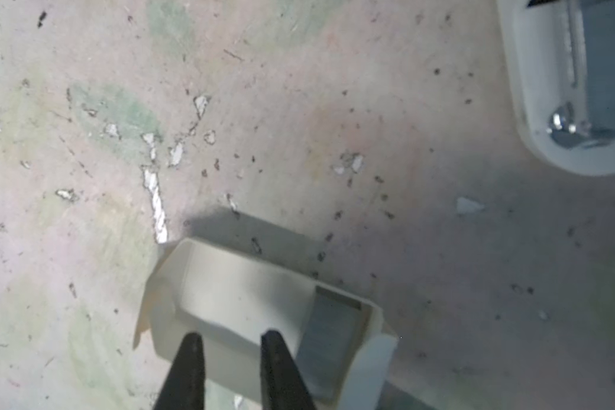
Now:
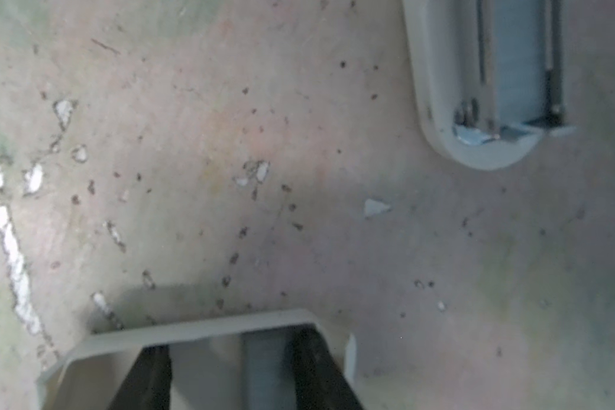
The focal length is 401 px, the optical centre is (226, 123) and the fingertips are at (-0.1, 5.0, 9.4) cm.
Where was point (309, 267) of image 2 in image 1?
[399, 255]
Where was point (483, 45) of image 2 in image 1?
[575, 51]
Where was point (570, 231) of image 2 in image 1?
out of view
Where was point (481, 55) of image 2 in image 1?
[574, 60]
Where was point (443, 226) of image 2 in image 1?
[545, 233]
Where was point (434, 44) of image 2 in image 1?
[526, 51]
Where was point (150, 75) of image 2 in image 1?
[266, 78]
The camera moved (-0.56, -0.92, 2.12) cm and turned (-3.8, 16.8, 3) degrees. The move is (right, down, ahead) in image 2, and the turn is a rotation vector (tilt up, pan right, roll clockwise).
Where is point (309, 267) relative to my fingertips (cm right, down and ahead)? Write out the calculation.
In image 1: (399, 255)
Lens distortion: small
Corrected for the turn = (399, 255) rotated by (3.8, -16.8, -3) degrees = (275, 212)
Shift in y = 212 - 267 = -55 px
Pixels from centre = 212 - 123 = 89 px
Depth = (focal length * move down - pixels from centre * move ahead) / shift = (401 * (-0.92) - 89 * 2.12) / (-55) = (-368.92 - 188.68) / (-55) = -557.6 / (-55) = 10.1 cm
Right of the camera ~ 2.1 cm
Down from the camera ~ 3.4 cm
Offset = (right, down, depth) - fingertips = (2.1, 3.4, 10.1) - (-0.1, 5.0, 9.4) = (2.2, -1.6, 0.7) cm
Is that point where the fingertips would close? maybe
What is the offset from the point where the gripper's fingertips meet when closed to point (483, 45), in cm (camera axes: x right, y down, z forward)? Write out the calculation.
In image 1: (575, 51)
Lens distortion: small
Corrected for the turn = (575, 51) rotated by (3.8, -16.8, -3) degrees = (406, 25)
Shift in x = 406 - 483 = -77 px
Pixels from centre = 406 - 226 = 180 px
Depth = (focal length * move right - pixels from centre * move ahead) / shift = (401 * (-0.56) - 180 * 2.12) / (-77) = (-224.56 - 381.6) / (-77) = -606.16 / (-77) = 7.9 cm
Right of the camera = (x - centre x) * depth / focal length = (483 - 226) * 7.9 / 401 = 5.1 cm
Down from the camera = (y - centre y) * depth / focal length = (45 - 123) * 7.9 / 401 = -1.5 cm
Offset = (right, down, depth) - fingertips = (5.1, -1.5, 7.9) - (-0.1, 5.0, 9.4) = (5.2, -6.5, -1.5) cm
Is that point where the fingertips would close? no
